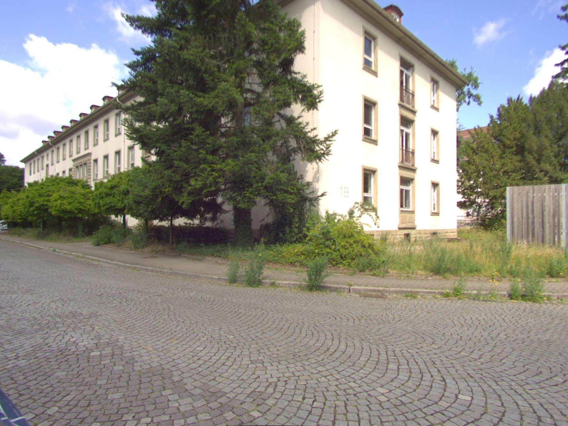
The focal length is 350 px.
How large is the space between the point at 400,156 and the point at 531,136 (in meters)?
13.1

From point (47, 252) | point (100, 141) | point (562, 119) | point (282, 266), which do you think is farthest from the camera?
point (100, 141)

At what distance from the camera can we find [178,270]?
11184 millimetres

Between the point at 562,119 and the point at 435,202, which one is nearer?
the point at 435,202

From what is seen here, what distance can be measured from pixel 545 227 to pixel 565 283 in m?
4.11

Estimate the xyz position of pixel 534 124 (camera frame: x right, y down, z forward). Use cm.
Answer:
(1916, -661, 2790)

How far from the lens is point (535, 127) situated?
28065mm

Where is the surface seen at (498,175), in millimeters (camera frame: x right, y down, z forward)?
(16662, -2814, 28241)

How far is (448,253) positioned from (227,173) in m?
6.71

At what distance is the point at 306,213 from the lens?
15.8 meters

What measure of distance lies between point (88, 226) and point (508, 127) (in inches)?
1369

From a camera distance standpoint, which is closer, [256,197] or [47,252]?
[256,197]

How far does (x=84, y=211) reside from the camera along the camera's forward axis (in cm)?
2532

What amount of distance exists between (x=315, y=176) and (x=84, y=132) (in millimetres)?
33158

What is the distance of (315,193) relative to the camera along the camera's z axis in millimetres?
14440

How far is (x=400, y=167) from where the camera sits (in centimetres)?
2071

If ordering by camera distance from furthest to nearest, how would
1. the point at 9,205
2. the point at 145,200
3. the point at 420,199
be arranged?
the point at 9,205 > the point at 420,199 > the point at 145,200

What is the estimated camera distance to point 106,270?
12.3m

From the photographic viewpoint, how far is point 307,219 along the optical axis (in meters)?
15.8

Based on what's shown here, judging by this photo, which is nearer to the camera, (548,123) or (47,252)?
(47,252)

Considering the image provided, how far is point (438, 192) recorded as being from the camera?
2490 cm

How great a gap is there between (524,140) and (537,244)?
63.3ft

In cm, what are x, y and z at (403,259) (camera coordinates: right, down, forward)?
(356, 135, 1070)
